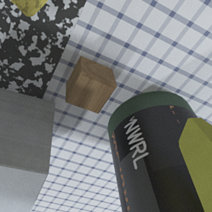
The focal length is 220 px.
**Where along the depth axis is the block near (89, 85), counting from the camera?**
0.116 m

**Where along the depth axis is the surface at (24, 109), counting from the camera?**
0.126 m

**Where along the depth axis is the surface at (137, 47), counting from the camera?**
0.129 m

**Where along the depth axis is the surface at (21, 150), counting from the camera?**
0.103 m

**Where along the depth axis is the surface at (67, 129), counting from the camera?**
0.162 m

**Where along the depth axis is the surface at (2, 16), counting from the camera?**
0.107 m

